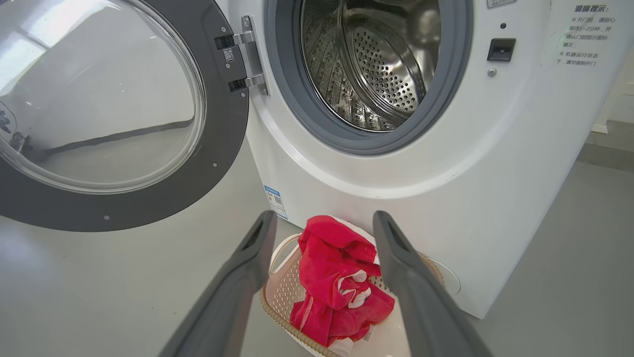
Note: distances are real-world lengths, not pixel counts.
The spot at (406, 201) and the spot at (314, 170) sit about 205 millimetres from each other.
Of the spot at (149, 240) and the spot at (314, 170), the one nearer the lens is the spot at (314, 170).
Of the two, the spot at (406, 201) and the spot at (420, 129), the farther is the spot at (406, 201).
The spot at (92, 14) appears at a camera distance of 314 millimetres.
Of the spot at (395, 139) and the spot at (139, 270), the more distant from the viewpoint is the spot at (139, 270).
